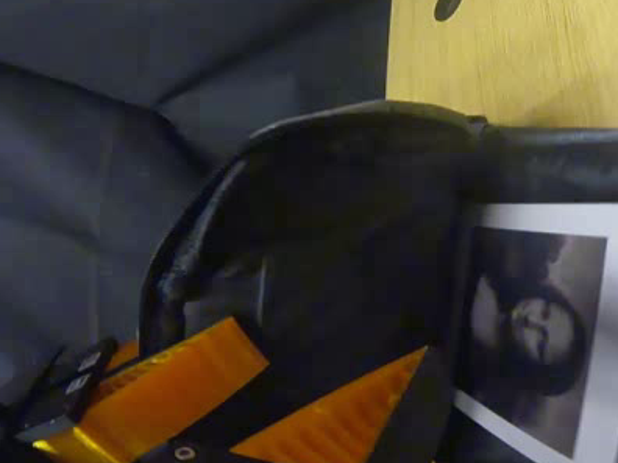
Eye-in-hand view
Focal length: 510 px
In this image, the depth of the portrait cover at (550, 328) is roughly 0.236 m.
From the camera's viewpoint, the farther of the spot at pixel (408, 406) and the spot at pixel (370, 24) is the spot at pixel (370, 24).
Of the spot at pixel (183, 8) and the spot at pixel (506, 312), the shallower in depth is the spot at pixel (506, 312).
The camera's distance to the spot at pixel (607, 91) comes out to 0.276 m.
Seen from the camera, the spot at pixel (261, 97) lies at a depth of 0.982 m.
